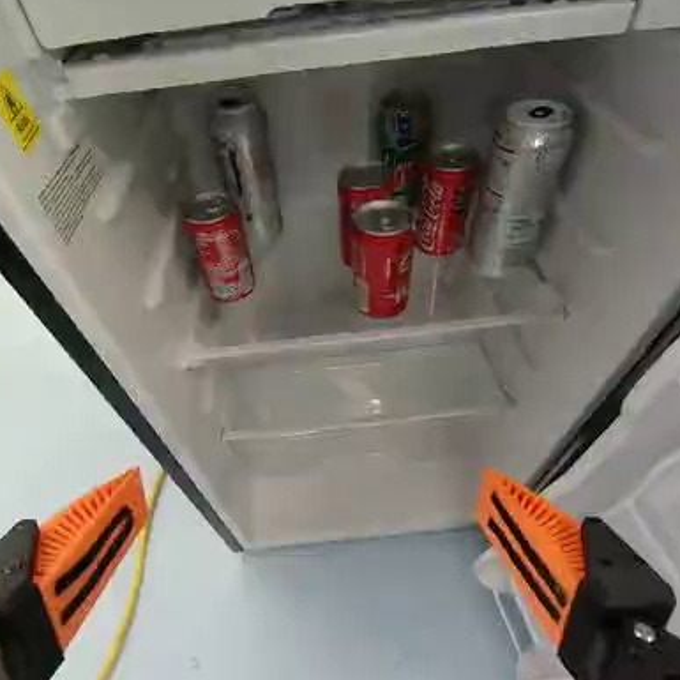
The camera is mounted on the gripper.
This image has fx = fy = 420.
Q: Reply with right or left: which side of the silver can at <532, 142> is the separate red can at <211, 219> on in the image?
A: left
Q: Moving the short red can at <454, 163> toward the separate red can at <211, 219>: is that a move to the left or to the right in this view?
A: left
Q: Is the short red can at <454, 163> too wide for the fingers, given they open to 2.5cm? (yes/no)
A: yes
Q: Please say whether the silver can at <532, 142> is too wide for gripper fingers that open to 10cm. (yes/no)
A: no
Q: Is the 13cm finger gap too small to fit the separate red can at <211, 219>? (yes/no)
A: no
